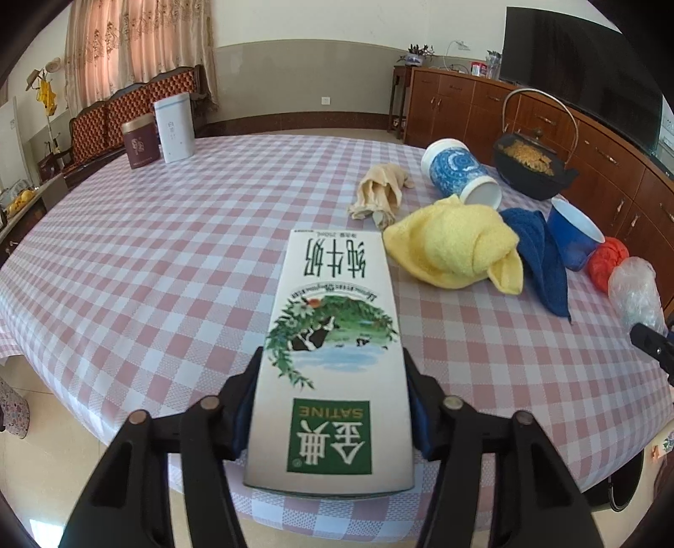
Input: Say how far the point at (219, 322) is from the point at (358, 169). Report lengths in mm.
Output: About 266 millimetres.
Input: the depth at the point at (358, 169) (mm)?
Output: Roughly 313 millimetres.
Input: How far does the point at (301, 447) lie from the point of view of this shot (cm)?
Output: Roughly 6.7 centimetres from the viewpoint.
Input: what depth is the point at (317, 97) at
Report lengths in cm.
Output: Looks like 200.1 centimetres.
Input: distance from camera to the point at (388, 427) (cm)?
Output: It's about 7.2 centimetres away.
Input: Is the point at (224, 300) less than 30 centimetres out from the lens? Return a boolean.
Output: True
